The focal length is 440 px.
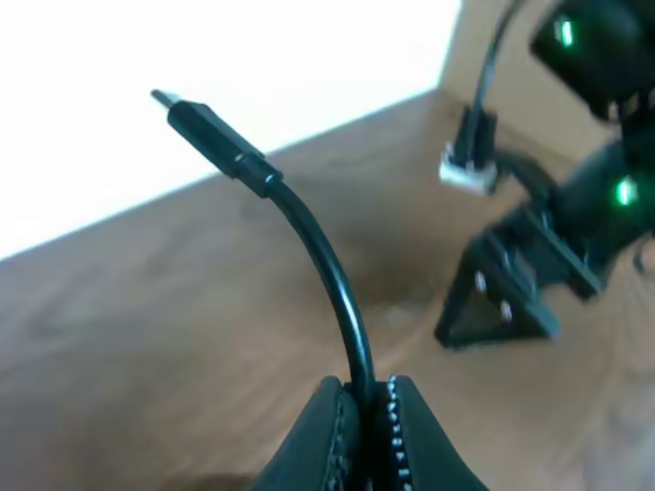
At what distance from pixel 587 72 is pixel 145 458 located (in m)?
0.388

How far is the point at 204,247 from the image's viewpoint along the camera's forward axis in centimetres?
50.6

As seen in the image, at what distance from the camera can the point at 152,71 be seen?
1.519 ft

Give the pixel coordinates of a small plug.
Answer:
(205, 126)

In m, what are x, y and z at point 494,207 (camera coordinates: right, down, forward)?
(0.250, -0.056, 0.643)

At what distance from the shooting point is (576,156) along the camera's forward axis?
77.0 centimetres

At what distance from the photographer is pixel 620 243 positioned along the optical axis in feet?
0.745

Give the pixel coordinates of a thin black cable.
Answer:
(335, 278)

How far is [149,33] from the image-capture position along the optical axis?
440 millimetres

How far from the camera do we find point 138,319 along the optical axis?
429 mm

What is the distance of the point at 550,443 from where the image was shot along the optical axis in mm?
389

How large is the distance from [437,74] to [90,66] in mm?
671

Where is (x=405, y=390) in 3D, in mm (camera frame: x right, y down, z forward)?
(15, 27, 83)

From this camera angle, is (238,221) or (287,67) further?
(287,67)

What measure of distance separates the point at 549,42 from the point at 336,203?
391mm

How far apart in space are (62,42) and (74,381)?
11.17 inches

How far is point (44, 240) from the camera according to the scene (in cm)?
48.1

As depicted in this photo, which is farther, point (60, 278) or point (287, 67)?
point (287, 67)

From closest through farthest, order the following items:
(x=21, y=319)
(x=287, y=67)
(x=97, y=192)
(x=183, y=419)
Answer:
(x=183, y=419)
(x=21, y=319)
(x=97, y=192)
(x=287, y=67)
